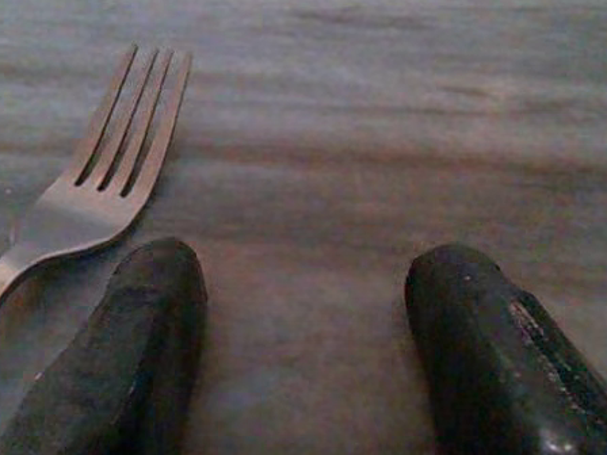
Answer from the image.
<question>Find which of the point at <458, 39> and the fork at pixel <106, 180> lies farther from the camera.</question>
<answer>the point at <458, 39></answer>
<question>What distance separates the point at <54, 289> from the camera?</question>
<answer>0.104 metres</answer>
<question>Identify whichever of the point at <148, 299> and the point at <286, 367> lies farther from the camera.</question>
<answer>the point at <286, 367></answer>
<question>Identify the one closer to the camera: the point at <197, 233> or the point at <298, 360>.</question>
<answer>the point at <298, 360></answer>
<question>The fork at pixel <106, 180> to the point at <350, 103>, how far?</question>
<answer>0.073 metres</answer>
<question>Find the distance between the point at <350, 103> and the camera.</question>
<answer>0.160 metres</answer>
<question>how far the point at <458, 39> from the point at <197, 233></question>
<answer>0.124 metres</answer>
